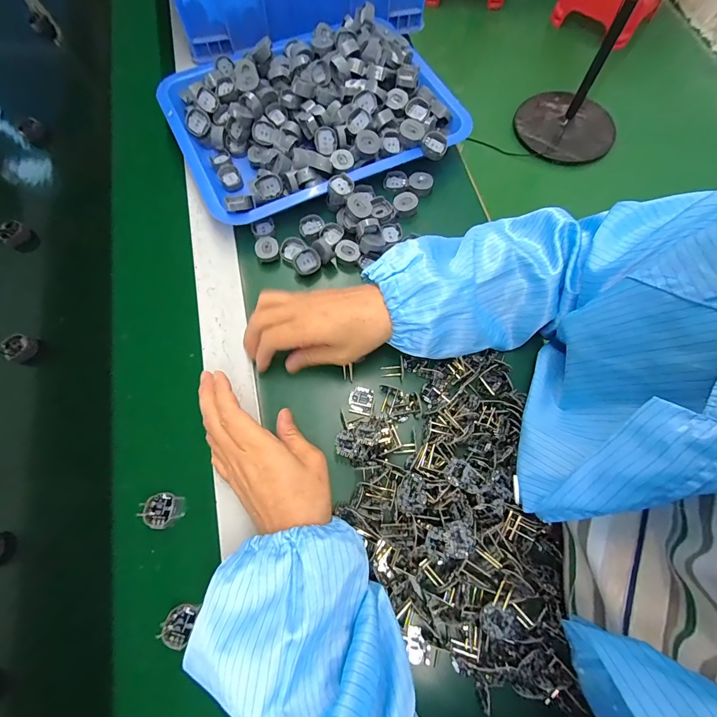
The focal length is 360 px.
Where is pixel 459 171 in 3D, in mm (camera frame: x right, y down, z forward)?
(127, -237, 455)

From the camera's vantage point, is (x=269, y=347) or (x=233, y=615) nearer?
(x=233, y=615)

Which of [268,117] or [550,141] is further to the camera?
[550,141]

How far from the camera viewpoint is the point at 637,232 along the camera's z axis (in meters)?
0.284

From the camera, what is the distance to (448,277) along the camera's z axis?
0.966 feet

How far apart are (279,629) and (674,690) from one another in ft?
0.631

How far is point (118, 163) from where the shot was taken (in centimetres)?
46.7

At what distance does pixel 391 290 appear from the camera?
30.3 cm

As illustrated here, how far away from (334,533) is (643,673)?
0.175 m

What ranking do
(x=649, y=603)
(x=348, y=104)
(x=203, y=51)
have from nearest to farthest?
1. (x=649, y=603)
2. (x=348, y=104)
3. (x=203, y=51)

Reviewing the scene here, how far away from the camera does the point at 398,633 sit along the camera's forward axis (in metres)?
0.260

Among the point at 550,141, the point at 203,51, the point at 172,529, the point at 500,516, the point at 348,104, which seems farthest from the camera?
the point at 550,141

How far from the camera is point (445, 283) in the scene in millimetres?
289

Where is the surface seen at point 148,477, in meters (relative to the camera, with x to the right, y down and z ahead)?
(-0.197, 0.112, 0.339)

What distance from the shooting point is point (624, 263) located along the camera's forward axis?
0.266 m

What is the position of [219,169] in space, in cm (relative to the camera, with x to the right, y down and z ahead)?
(-16.7, -22.7, 43.3)

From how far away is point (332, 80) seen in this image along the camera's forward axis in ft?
1.488

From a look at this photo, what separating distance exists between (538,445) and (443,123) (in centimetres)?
39.3

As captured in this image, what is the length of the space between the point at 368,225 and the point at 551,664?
412mm

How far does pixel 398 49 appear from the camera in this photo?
1.482 feet

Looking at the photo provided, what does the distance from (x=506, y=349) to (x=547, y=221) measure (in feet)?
0.410

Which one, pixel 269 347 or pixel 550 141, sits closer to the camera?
pixel 269 347

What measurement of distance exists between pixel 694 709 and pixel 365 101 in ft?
1.752
